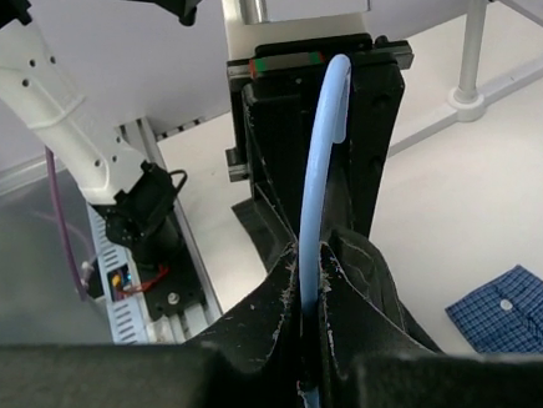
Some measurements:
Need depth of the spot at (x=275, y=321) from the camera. About 9.0 cm
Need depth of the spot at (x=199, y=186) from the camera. About 74.6 cm
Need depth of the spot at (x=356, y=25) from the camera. About 19.7 cm
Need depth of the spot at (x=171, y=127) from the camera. About 91.2 cm
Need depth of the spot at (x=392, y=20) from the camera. About 92.6 cm
